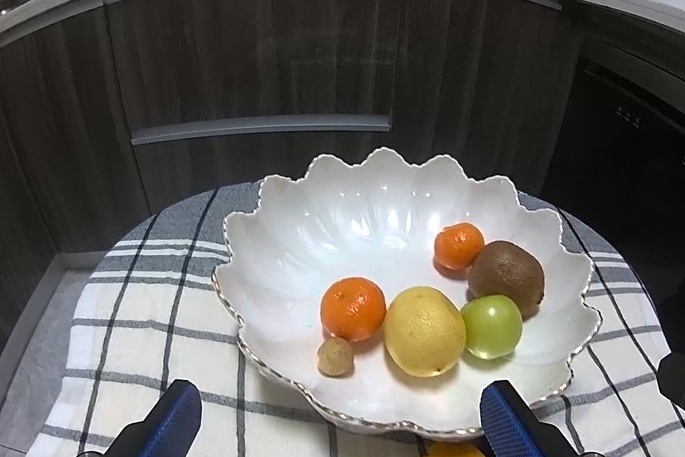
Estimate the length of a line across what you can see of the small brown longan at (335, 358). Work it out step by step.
True size ≈ 2.7 cm
Opposite edges: (335, 337), (335, 377)
Size in pixels = 377 - 337 = 40 px
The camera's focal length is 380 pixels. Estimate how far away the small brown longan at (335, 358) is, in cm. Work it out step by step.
Distance = focal length · true size / size in pixels = 380 · 2.7 / 40 = 25.6 cm
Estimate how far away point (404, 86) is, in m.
0.707
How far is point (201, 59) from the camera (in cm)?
63.6
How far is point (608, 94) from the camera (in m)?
0.532
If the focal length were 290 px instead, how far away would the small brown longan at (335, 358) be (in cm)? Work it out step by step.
Distance = focal length · true size / size in pixels = 290 · 2.7 / 40 = 19.6 cm
